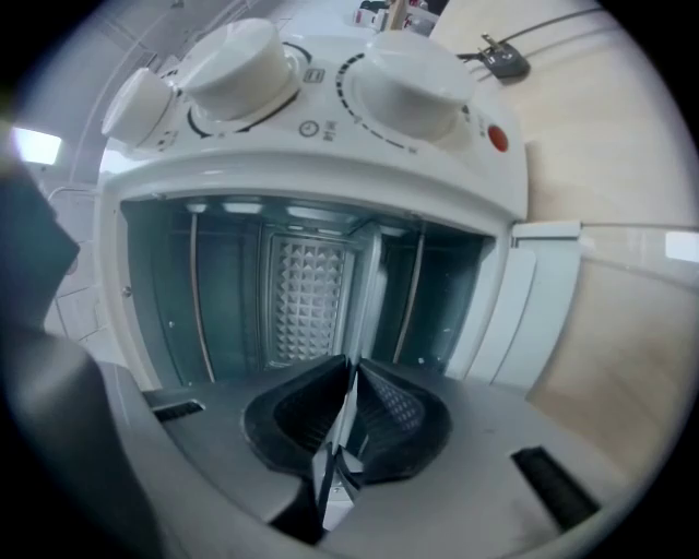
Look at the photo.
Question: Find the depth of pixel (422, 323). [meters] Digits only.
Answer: 0.124

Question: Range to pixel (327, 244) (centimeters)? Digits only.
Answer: 26.1

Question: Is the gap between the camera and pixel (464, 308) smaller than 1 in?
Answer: No.

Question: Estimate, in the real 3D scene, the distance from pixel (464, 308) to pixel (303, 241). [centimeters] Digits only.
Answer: 23.6

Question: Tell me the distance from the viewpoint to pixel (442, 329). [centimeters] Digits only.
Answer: 10.3

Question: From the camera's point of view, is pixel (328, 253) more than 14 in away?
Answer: No.

